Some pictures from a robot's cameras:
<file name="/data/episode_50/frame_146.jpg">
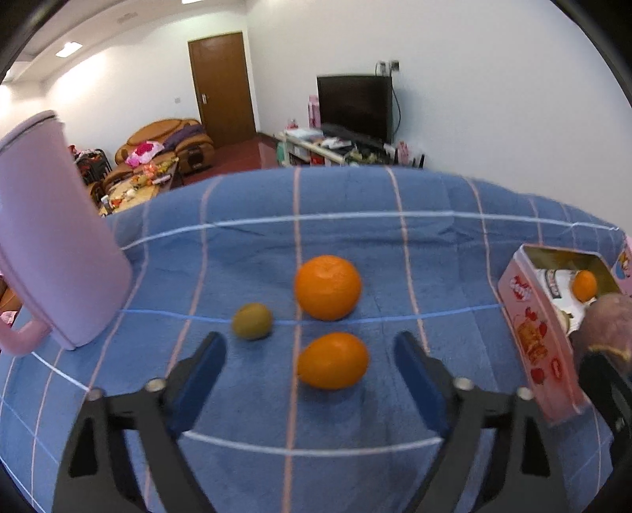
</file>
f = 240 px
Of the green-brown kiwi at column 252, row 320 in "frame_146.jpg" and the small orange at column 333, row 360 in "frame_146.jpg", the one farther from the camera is the green-brown kiwi.
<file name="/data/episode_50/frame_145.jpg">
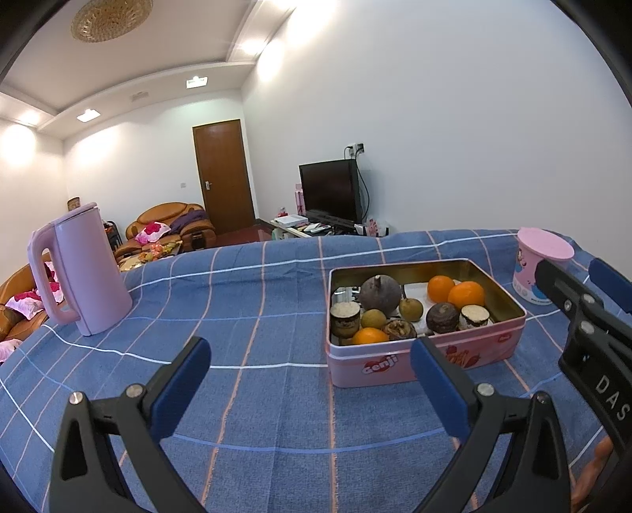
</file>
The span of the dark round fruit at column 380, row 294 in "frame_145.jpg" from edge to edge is 49 mm.
